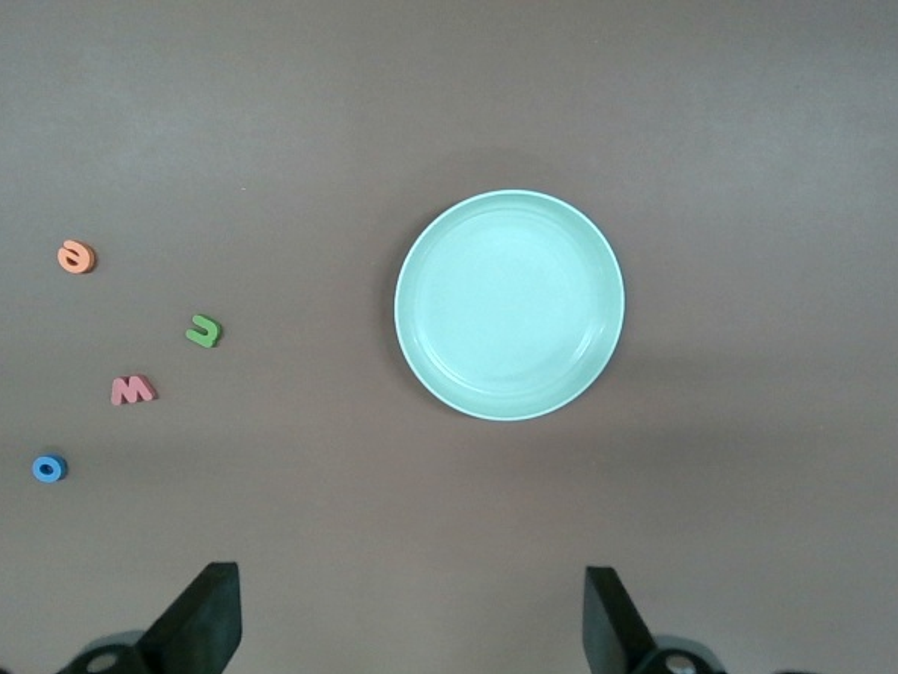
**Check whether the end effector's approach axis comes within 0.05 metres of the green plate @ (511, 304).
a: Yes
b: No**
b: No

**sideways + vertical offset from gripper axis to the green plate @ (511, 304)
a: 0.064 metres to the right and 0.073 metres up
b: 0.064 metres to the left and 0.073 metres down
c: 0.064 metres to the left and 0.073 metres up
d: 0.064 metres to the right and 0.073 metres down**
a: 0.064 metres to the right and 0.073 metres up

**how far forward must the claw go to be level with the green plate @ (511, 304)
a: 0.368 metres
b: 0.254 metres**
a: 0.368 metres

